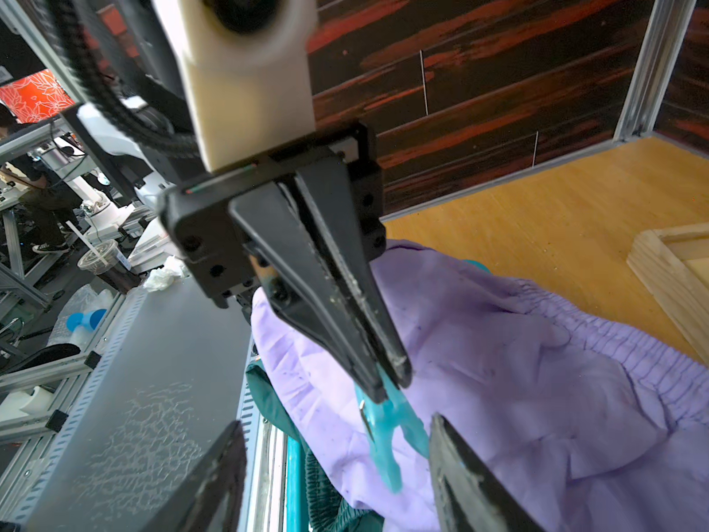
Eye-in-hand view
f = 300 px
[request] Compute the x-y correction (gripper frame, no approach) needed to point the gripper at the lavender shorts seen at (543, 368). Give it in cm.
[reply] The gripper should go 15.3 centimeters to the right and 7.2 centimeters down.
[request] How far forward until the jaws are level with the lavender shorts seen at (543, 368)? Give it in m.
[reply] 0.101 meters or so.
